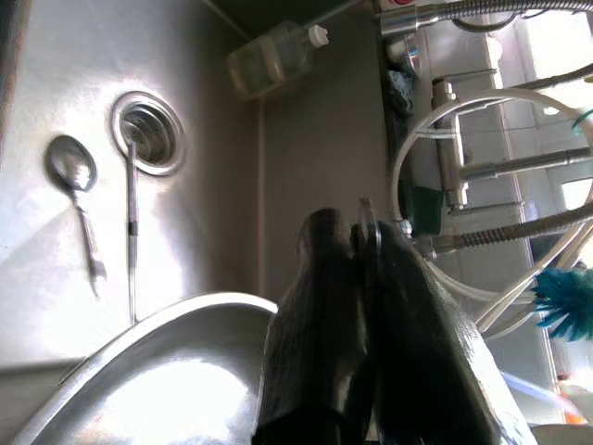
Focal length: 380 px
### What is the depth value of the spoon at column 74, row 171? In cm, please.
37.6 centimetres

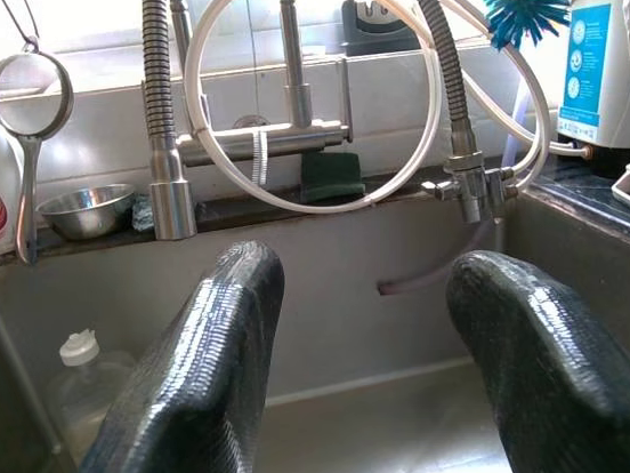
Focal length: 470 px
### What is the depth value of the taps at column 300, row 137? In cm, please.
44.3 centimetres

